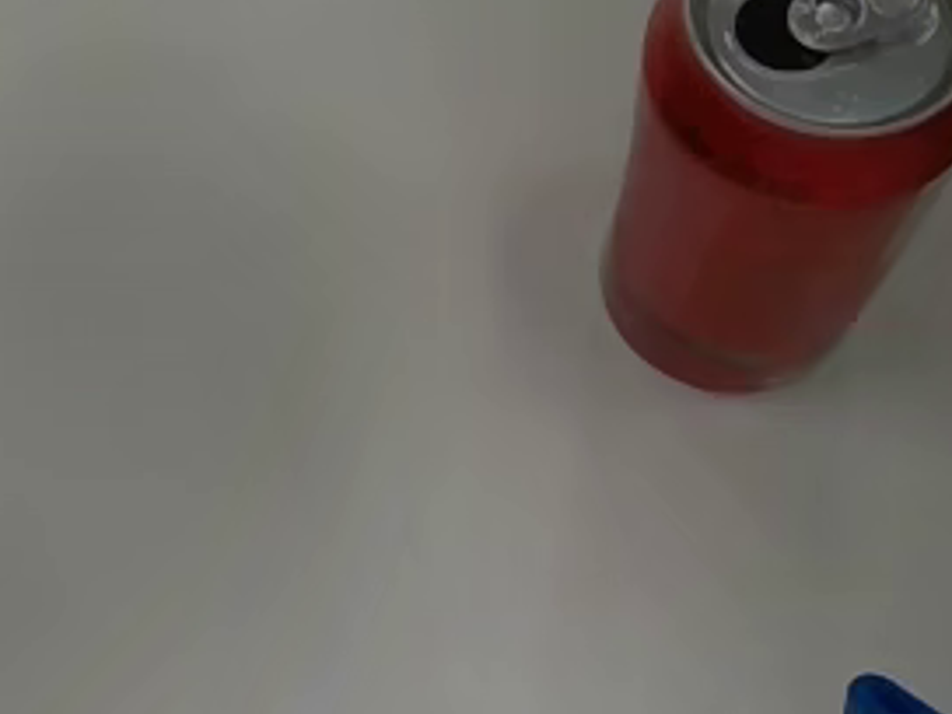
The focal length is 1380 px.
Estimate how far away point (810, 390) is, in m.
0.35
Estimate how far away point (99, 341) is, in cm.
37.6
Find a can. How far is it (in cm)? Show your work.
Pixel: (792, 106)
Edges: (645, 52), (912, 225)
Span in the image = sqrt((912 - 645)^2 + (225 - 52)^2) = 318 px
Physical span: about 6.3 cm
Depth = focal length * physical span / span in the image = 1380 * 6.3 / 318 = 27.3 cm
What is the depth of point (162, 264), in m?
0.38
